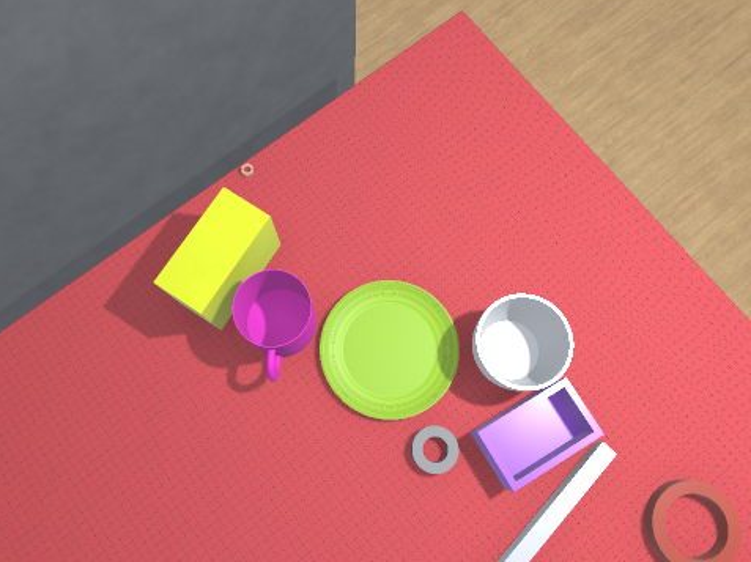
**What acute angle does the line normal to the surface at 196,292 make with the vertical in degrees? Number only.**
0

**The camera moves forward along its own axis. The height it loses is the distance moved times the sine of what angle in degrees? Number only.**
77

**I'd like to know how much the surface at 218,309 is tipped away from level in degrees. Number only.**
90

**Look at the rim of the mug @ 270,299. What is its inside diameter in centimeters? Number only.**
9

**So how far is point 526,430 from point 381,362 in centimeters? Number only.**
20

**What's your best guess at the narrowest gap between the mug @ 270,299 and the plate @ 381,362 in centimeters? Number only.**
1

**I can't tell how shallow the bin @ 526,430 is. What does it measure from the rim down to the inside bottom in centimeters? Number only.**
4

